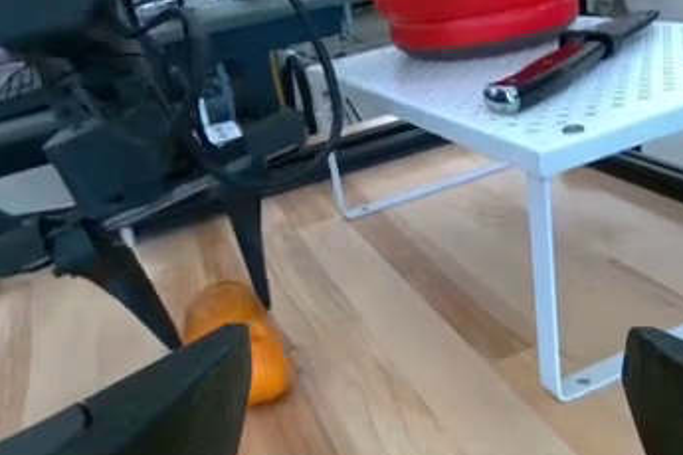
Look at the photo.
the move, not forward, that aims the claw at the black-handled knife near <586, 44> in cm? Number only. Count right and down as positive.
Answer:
[10.7, -3.3]
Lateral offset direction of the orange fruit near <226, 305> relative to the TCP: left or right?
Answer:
left
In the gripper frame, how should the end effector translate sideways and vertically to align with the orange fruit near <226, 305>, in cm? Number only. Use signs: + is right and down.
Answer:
[-10.0, 11.0]
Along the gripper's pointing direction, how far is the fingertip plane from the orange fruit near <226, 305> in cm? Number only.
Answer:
24.2
